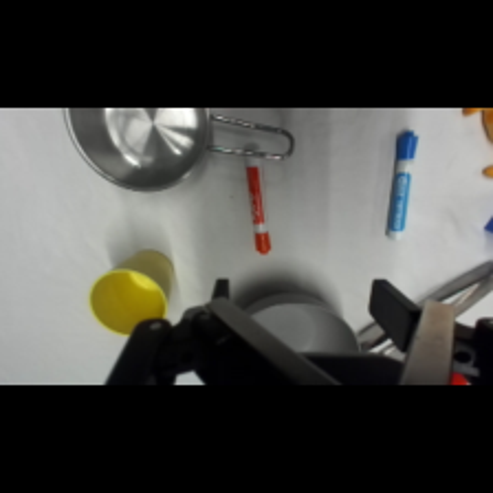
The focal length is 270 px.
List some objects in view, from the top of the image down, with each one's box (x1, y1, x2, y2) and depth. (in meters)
stainless steel pan: [66, 108, 295, 191]; 0.296 m
blue marker: [387, 132, 418, 240]; 0.296 m
blue plastic object: [396, 132, 418, 161]; 0.298 m
red marker: [246, 158, 271, 255]; 0.300 m
yellow cup: [90, 251, 174, 335]; 0.345 m

